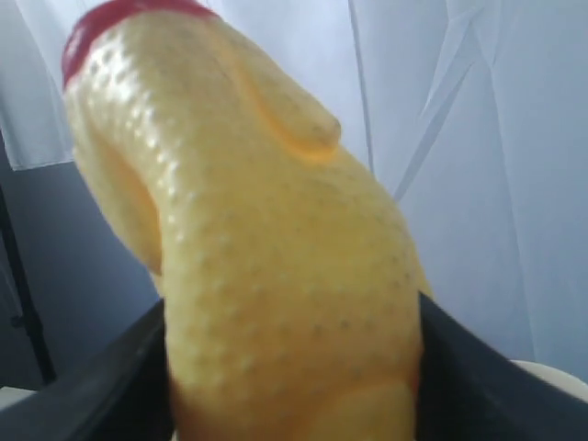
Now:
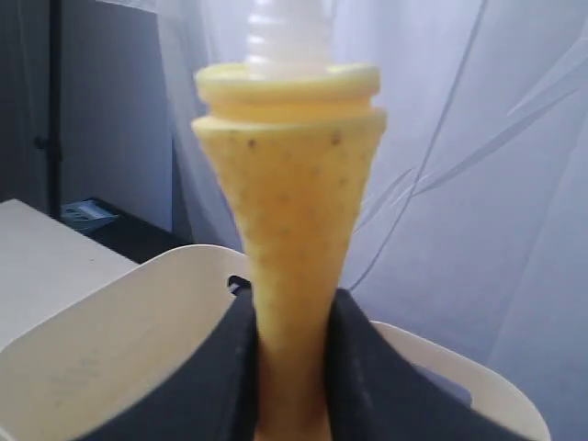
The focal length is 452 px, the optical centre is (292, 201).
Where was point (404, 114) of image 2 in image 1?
hidden
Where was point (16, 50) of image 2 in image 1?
out of view
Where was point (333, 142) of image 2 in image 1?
moved
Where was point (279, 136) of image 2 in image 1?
moved
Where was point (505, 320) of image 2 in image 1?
[526, 313]
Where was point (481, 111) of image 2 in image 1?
[401, 119]
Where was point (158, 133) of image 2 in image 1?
[136, 270]
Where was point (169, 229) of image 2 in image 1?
hidden
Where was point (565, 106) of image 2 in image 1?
[471, 83]
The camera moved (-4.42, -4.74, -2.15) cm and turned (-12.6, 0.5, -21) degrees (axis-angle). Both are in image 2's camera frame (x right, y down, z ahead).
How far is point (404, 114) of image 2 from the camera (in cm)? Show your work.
Same point in image 1: hidden, so can't triangulate
Depth ≈ 52.8 cm
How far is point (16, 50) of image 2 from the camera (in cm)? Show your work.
Same point in image 1: out of view, so can't triangulate
Depth ≈ 140.2 cm
